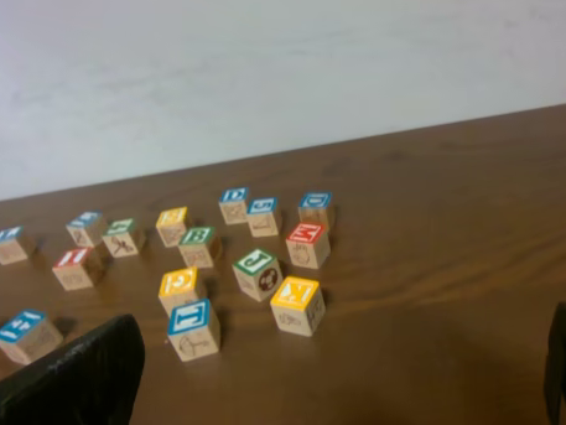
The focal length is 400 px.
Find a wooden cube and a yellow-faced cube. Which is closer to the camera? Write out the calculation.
Wooden cube: at (297, 300), depth ≈ 30.1 cm
Yellow-faced cube: at (174, 222), depth ≈ 43.1 cm
Depths: 30.1 < 43.1
Closer: wooden cube
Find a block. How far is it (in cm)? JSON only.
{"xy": [27, 337], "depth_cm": 31.8}
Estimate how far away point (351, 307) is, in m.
0.328
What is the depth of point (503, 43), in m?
0.563
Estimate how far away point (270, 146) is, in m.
0.620
